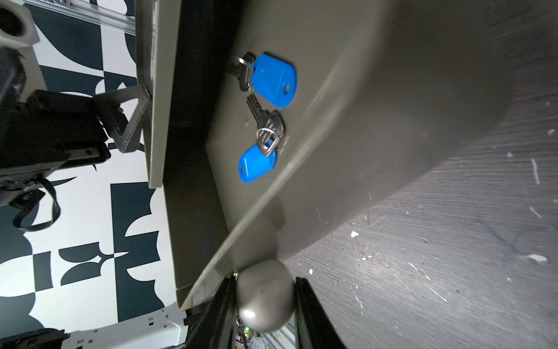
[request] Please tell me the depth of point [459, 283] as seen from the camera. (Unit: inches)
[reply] 6.7 inches.
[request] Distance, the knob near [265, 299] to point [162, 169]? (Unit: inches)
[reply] 5.4 inches.
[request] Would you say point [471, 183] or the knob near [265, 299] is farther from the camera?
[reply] Point [471, 183].
